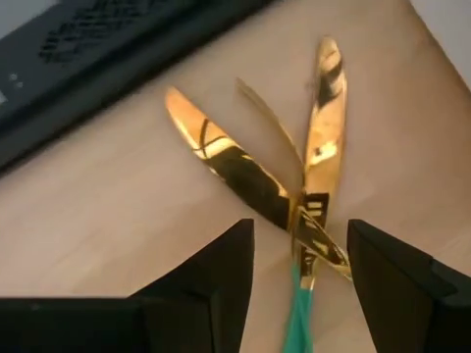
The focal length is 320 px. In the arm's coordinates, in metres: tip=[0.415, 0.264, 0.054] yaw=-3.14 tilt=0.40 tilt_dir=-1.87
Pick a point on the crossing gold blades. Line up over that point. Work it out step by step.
Crossing gold blades: pixel (305, 196)
Spot straight below the gripper: (284, 220)
Offset right in the picture ≈ 0.011 m
Offset up in the picture ≈ 0.012 m
Picture right, in the arm's axes = (cos(yaw), sin(yaw)) = (cos(-3.14), sin(-3.14)) = (-1.000, -0.002)
Picture up, in the arm's axes = (-sin(yaw), cos(yaw)) = (0.002, -1.000)
Move = offset right * picture right + offset up * picture up = 0.011 * (-1.000, -0.002) + 0.012 * (0.002, -1.000) = (-0.011, -0.012) m
Target = tip + move = (0.415, 0.264) + (-0.011, -0.012) = (0.404, 0.252) m
Distance to move = sqrt((-0.011)^2 + (-0.012)^2) = 0.016 m
Lined up before moving (within 0.02 m)? 0.016 < 0.02, so yes
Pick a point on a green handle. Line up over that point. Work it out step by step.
Green handle: pixel (297, 306)
Spot straight below the gripper: (284, 220)
Offset right in the picture ≈ 0.008 m
Offset up in the picture ≈ -0.045 m
Picture right, in the arm's axes = (cos(yaw), sin(yaw)) = (cos(-3.14), sin(-3.14)) = (-1.000, -0.002)
Picture up, in the arm's axes = (-sin(yaw), cos(yaw)) = (0.002, -1.000)
Move = offset right * picture right + offset up * picture up = 0.008 * (-1.000, -0.002) + (-0.045) * (0.002, -1.000) = (-0.008, 0.045) m
Target = tip + move = (0.415, 0.264) + (-0.008, 0.045) = (0.407, 0.309) m
Distance to move = sqrt((-0.008)^2 + 0.045^2) = 0.046 m
Lined up before moving (within 0.02 m)? 0.046 >= 0.02, so no
